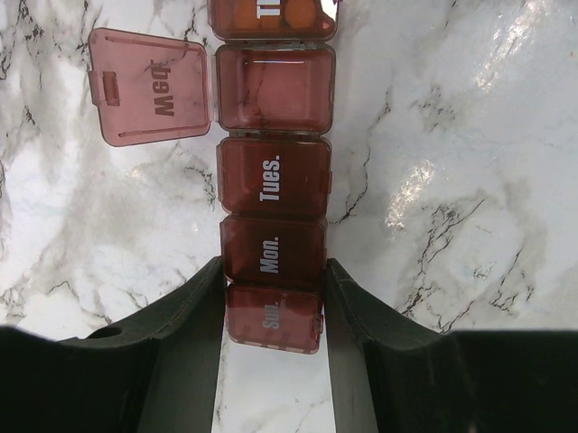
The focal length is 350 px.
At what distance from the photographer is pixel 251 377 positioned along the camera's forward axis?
187 mm

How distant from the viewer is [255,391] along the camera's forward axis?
0.624 feet

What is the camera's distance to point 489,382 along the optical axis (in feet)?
0.105

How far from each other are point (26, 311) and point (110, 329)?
163mm

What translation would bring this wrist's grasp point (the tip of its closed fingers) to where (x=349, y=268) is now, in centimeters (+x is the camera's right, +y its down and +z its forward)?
(3.2, 0.2, 0.6)

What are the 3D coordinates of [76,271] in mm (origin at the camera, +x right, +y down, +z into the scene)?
(-110, 26, 179)

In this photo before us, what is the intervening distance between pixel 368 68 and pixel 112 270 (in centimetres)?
14.9

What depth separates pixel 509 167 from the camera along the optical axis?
0.130 metres

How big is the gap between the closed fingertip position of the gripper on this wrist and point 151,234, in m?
0.062

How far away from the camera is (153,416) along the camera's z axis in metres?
0.069

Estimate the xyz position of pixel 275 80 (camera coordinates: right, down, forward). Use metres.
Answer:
(-0.005, -0.044, 0.111)

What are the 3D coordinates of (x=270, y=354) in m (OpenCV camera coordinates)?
(-0.011, 0.068, 0.180)

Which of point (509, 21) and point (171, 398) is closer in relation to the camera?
point (171, 398)

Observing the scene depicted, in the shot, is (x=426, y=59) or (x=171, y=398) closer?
(x=171, y=398)

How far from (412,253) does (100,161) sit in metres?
0.141

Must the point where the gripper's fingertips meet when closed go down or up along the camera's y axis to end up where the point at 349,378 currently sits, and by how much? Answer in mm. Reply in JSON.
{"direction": "down", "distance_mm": 19}

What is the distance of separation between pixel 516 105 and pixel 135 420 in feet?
0.473

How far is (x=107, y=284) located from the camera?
17.9 centimetres

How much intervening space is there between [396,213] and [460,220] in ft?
0.082

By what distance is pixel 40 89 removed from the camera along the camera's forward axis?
147mm

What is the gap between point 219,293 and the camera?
126 millimetres

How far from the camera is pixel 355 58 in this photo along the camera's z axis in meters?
0.125

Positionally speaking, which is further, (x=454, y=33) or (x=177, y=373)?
(x=454, y=33)

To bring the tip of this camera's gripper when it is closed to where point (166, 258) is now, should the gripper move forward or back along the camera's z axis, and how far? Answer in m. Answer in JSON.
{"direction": "forward", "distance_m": 0.018}

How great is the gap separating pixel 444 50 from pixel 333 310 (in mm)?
95
